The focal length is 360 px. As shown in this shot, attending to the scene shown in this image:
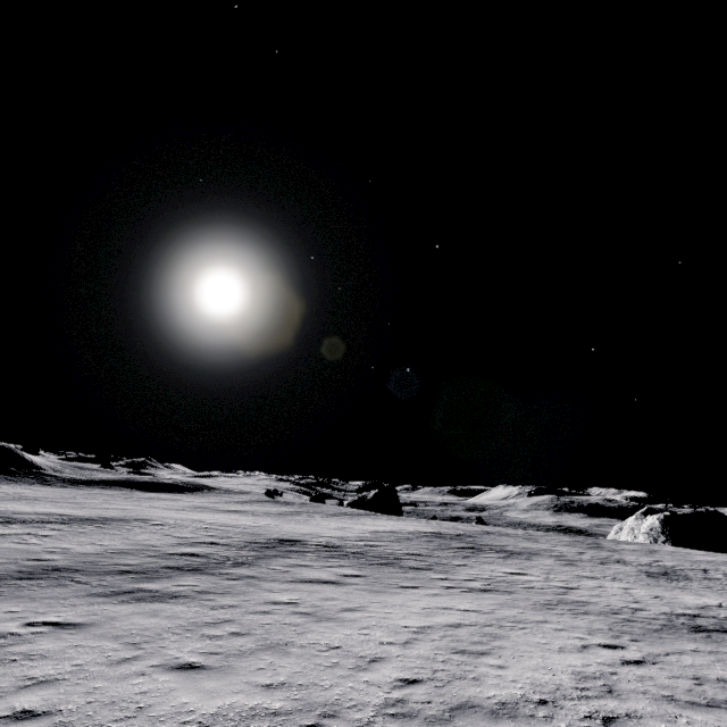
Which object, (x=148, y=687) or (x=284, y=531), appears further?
(x=284, y=531)

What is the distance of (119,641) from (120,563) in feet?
28.3

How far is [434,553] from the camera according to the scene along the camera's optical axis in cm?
2420

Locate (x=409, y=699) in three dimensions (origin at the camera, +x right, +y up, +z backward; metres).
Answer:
(0.78, -5.69, -6.16)

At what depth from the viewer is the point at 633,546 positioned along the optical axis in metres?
38.7

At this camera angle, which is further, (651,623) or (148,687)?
(651,623)

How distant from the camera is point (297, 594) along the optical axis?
40.3 feet

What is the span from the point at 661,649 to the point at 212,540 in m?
21.2

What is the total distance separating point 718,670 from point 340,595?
999 centimetres

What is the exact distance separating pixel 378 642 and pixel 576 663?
4.45m

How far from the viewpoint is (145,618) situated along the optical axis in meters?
9.12

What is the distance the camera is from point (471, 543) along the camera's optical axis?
104 feet

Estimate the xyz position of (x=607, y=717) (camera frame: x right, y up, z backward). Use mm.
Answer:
(4051, -5882, -6043)

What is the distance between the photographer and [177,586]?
479 inches

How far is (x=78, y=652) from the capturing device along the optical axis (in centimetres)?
704

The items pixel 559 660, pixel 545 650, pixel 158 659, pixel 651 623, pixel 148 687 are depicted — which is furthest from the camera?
pixel 651 623

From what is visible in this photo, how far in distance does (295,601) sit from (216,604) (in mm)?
2388

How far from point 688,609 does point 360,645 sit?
15058 mm

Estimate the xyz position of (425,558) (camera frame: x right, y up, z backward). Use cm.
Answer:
(377, -1187, -2214)

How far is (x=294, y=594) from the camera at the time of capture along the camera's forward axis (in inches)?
483

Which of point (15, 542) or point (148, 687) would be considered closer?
point (148, 687)

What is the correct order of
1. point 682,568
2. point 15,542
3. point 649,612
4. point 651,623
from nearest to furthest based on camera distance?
point 651,623, point 649,612, point 15,542, point 682,568

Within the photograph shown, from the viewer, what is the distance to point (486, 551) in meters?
27.5
